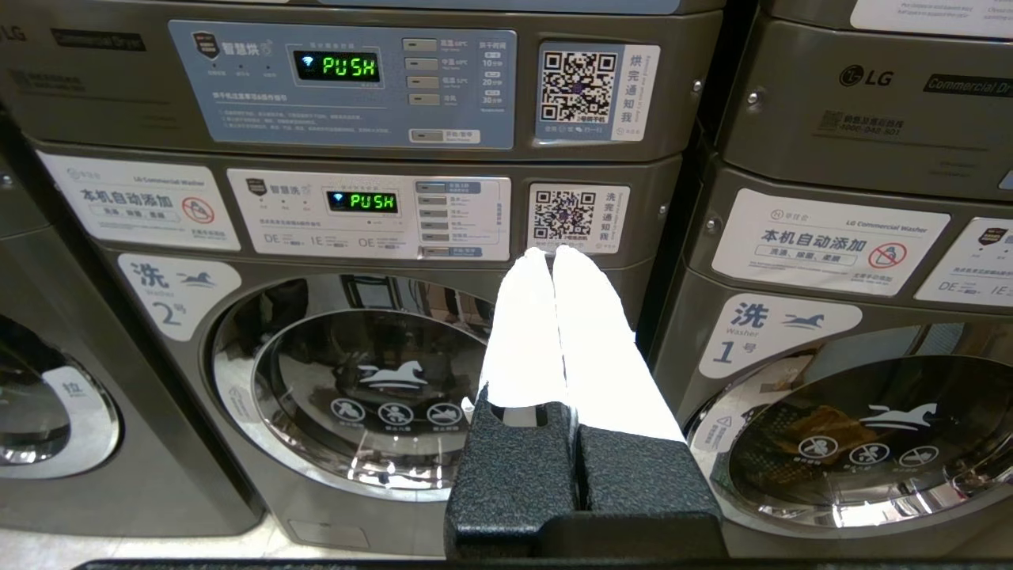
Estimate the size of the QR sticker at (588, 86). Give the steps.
Actual size ≈ 6.3 cm
Opposite edges: (542, 85), (614, 88)
Size in pixels = √((614 - 542)² + (88 - 85)²) = 72 px
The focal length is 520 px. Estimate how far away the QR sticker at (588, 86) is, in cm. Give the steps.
Depth = focal length × actual size / size in pixels = 520 × 6.3 / 72 = 45.5 cm
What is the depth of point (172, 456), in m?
0.942
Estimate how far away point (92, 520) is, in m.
1.117
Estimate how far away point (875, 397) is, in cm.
68.9
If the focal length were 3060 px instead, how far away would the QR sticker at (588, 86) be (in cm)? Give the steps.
Depth = focal length × actual size / size in pixels = 3060 × 6.3 / 72 = 267.8 cm
